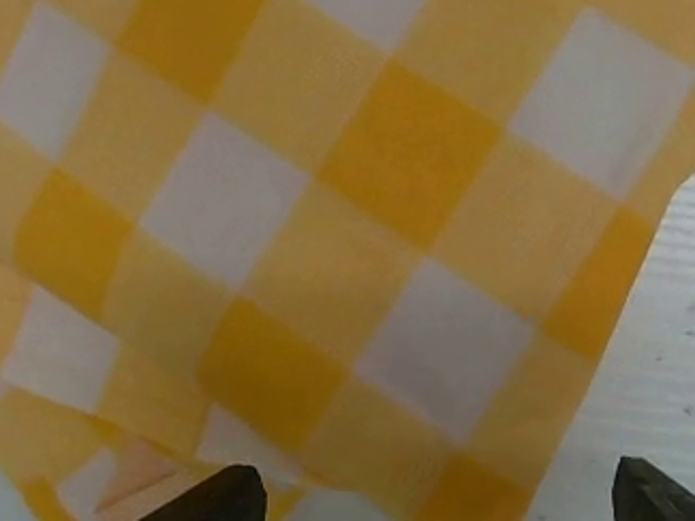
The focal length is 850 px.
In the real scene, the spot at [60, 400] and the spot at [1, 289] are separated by 2.8 cm, point to point.
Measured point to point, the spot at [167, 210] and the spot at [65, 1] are 4.8 cm apart.
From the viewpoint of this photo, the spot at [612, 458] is 18.1 cm away.
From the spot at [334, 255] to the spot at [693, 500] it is 7.6 cm.
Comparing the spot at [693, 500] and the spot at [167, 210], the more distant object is the spot at [167, 210].
